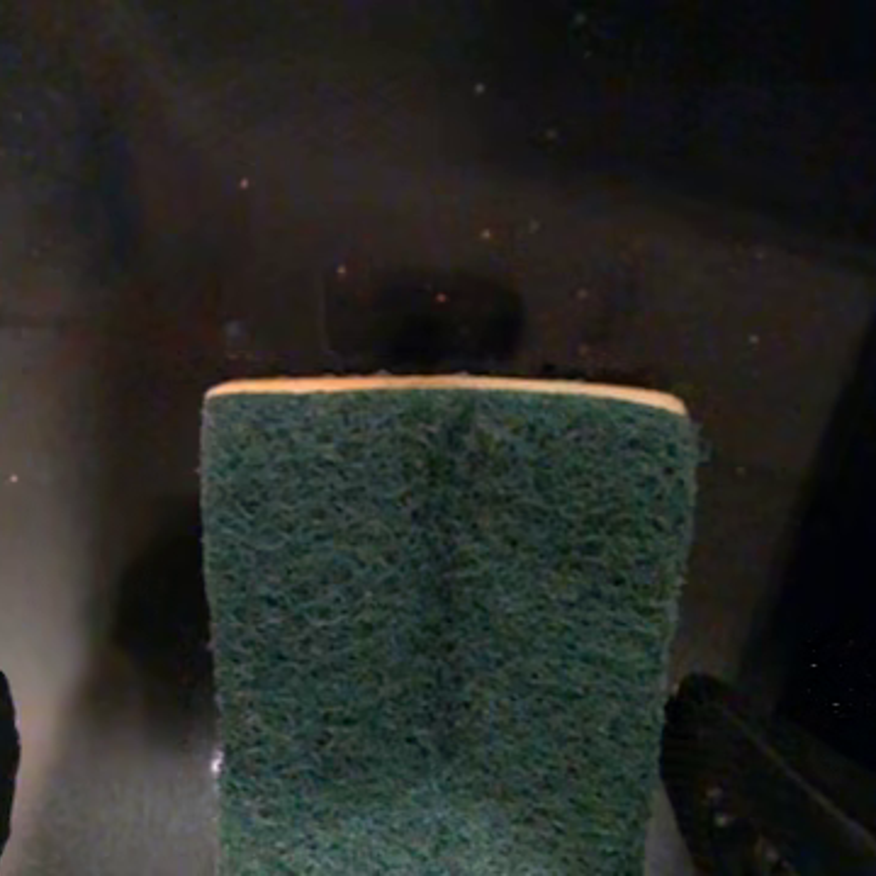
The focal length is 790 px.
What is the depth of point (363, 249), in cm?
11.2
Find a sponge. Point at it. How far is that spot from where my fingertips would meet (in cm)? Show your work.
Where the fingertips would meet: pixel (332, 719), depth ≈ 9.5 cm
Sponge: pixel (448, 636), depth ≈ 8.2 cm
Ahead = object depth - fingertip depth = 8.2 - 9.5 = -1.3 cm
Right of the fingertips ≈ 1.2 cm
Down from the fingertips ≈ -1.3 cm
Straight-line distance = sqrt(ahead^2 + right^2 + down^2) = sqrt((-1.3)^2 + 1.2^2 + (-1.3)^2) = 2.2 cm
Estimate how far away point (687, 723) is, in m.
0.09
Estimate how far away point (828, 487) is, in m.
0.11
